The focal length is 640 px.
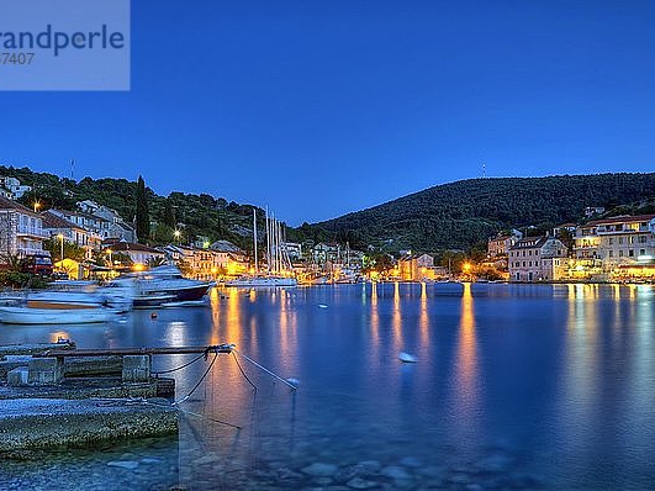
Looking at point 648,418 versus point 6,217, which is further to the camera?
point 6,217

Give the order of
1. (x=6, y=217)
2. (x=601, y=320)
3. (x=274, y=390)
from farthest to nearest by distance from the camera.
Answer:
(x=6, y=217) > (x=601, y=320) > (x=274, y=390)

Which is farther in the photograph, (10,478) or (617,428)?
(617,428)

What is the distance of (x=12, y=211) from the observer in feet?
184

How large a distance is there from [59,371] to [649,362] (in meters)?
19.3

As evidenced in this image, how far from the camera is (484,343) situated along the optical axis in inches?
1147

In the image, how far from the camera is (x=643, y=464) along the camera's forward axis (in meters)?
10.7

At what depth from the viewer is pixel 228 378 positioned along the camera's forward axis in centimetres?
1826

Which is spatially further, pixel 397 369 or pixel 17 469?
pixel 397 369

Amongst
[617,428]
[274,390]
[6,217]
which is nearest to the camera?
[617,428]

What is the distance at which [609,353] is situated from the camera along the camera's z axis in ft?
83.0

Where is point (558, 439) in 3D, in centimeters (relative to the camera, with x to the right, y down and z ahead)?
(437, 368, 1222)

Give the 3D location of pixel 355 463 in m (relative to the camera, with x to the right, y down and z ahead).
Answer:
(0.46, 3.53, 10.39)

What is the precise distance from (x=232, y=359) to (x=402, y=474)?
1324 cm

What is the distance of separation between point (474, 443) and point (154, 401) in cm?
638

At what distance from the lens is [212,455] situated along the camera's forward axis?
34.8ft

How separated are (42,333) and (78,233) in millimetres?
47085

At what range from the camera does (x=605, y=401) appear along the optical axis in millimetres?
15900

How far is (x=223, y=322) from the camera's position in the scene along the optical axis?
40.2 m

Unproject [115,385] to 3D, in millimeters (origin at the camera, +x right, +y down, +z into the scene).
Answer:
(-4615, 3046, 13830)

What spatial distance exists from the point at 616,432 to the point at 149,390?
9.72 m

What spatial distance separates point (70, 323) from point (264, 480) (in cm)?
2881

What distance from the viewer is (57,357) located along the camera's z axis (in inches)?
568
